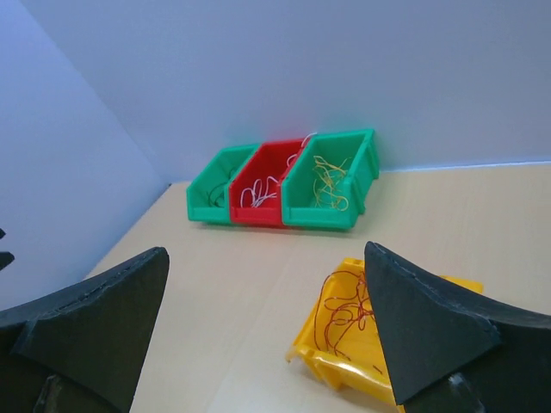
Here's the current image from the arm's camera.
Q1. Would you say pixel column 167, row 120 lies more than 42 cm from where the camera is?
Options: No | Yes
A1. Yes

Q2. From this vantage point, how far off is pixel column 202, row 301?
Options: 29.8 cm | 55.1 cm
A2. 55.1 cm

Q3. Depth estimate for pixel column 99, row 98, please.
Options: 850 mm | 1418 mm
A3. 850 mm

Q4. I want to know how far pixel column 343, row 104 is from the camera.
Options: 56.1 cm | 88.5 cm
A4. 56.1 cm

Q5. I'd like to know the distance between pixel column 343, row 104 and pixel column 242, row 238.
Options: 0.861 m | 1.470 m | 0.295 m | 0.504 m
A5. 0.295 m

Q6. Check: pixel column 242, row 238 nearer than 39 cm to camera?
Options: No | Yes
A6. No

